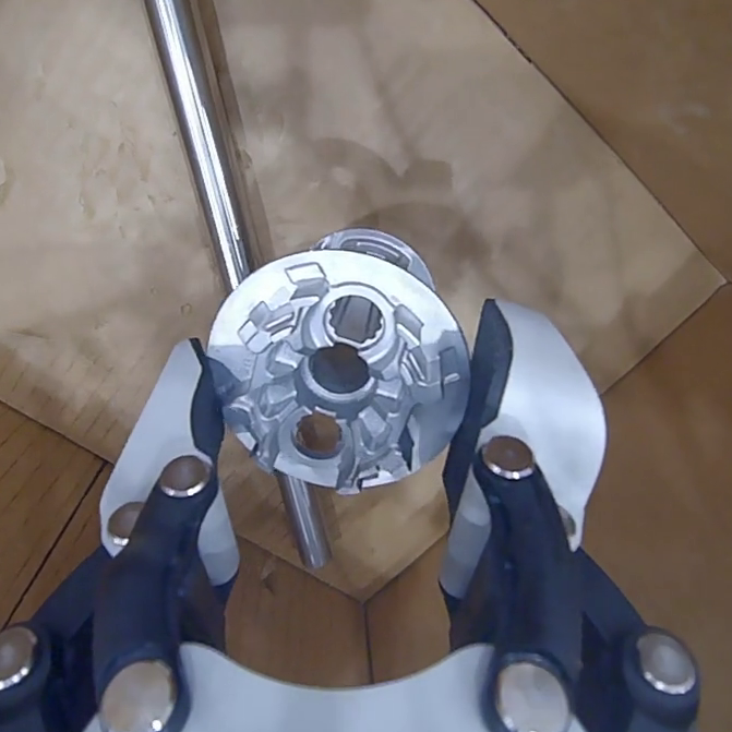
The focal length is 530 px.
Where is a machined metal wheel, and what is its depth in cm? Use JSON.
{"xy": [332, 381], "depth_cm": 10.3}
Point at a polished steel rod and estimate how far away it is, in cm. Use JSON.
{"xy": [199, 91], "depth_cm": 15.1}
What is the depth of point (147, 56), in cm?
15.5
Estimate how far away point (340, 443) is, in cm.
10.6
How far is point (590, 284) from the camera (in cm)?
19.0
